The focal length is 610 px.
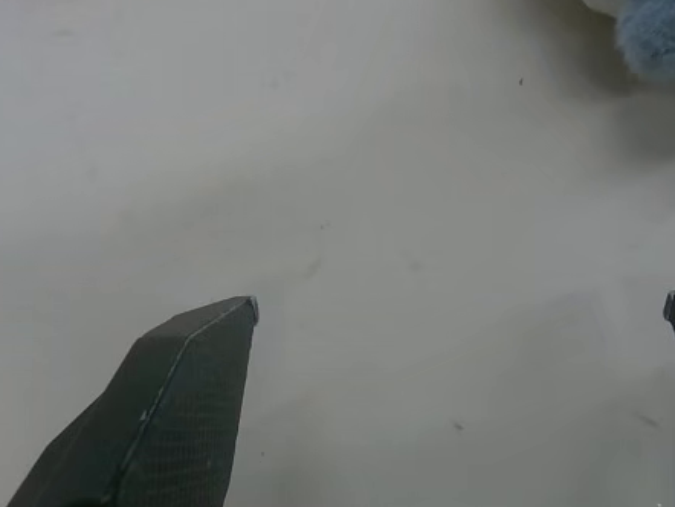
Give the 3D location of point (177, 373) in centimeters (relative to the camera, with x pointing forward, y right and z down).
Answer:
(7.2, -1.8, 1.4)

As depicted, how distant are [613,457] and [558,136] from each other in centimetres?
7.0

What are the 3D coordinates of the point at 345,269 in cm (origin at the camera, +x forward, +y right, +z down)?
(13.0, 0.2, 0.3)

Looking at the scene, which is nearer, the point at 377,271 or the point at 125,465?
the point at 125,465

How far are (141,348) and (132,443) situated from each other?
0.052 feet

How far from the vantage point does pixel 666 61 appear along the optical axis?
11.7cm

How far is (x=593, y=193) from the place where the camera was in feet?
0.408

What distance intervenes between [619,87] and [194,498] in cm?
12.0

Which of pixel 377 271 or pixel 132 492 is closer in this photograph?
pixel 132 492

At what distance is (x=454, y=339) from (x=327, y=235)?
1.44 inches

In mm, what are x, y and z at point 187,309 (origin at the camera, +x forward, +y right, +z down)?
(131, -32, 12)

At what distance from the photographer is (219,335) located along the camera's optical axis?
87 millimetres

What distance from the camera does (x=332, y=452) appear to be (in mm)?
109

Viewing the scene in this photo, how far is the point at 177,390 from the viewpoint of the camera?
71mm

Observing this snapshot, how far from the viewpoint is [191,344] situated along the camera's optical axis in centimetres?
7.7

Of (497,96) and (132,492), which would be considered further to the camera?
(497,96)

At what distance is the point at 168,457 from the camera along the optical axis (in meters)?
0.068

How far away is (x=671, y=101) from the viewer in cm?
12.7

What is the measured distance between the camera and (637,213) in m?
0.120

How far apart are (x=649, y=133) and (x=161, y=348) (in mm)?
109
